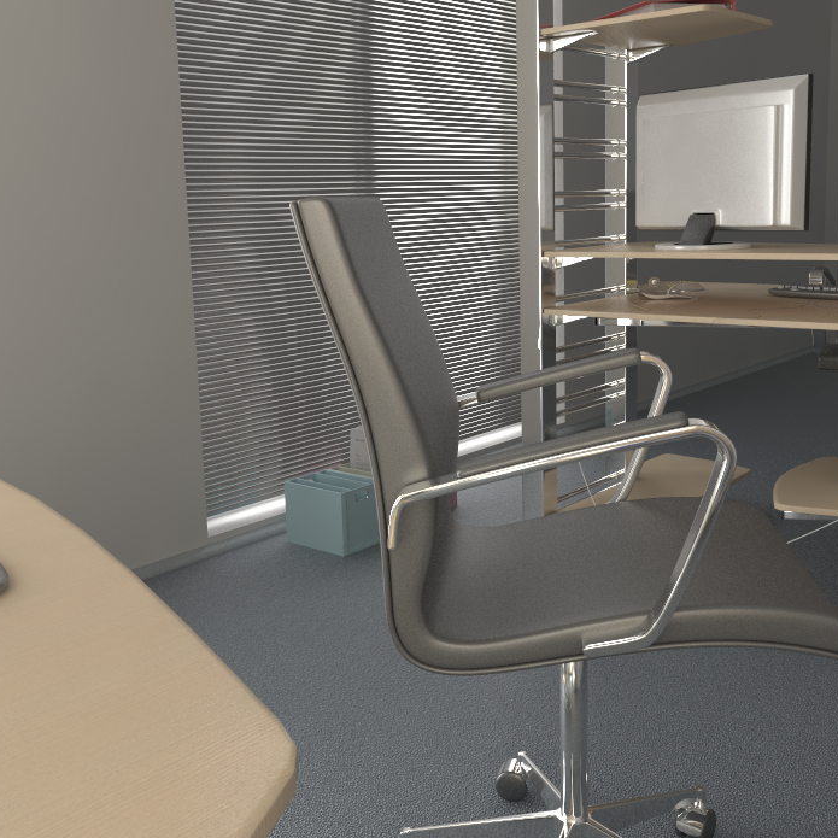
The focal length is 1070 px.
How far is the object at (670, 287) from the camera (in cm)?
311.1
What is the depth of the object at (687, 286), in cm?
337.5
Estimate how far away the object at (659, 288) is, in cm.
321.7
